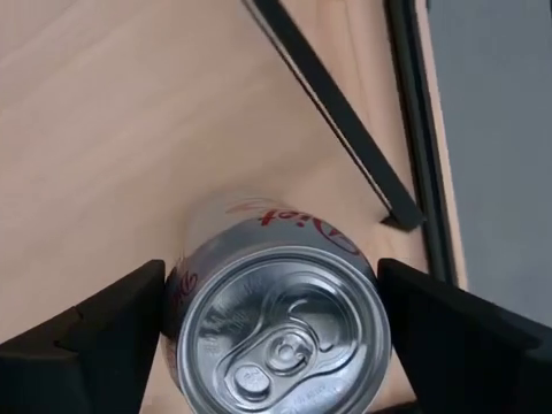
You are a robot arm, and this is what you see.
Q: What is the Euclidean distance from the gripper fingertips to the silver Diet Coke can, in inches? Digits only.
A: 0.8
